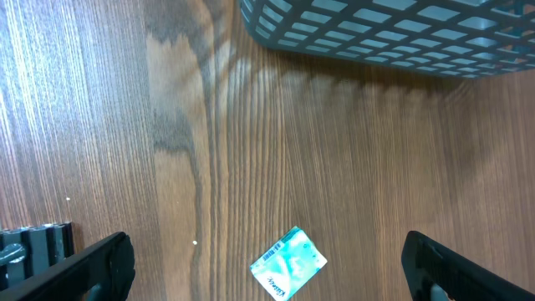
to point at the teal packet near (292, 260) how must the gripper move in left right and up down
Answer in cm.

3 cm right; 17 cm down.

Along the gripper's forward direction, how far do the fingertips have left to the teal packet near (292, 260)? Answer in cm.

15 cm.

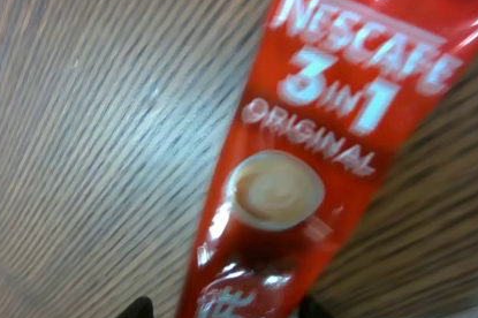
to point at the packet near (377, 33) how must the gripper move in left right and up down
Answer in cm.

2 cm right; 7 cm up.

